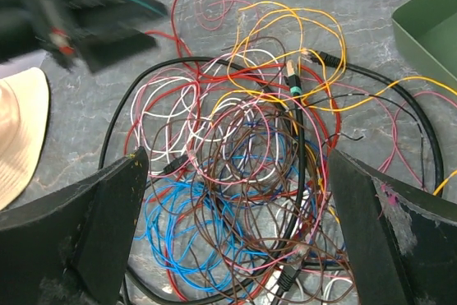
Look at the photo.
What distance along the pointing axis separates the jaws from the green box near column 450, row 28 in inches? No need to be exact.
Answer: 7 inches more.
Relative to my gripper, is the green box on the left or the right?
Answer: Right, I think.
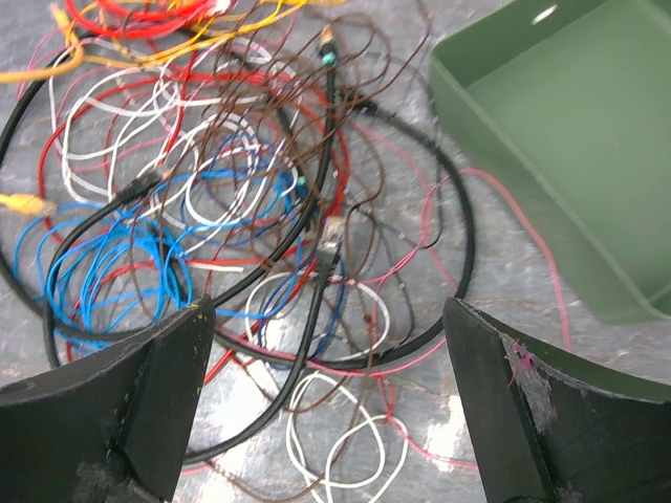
What distance along the pointing axis separates the jaws from the smooth green tray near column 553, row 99 in inches? No need to be exact.
Answer: 8 inches more.
Relative to my gripper, is the smooth green tray on the left or the right?
Answer: Right, I think.
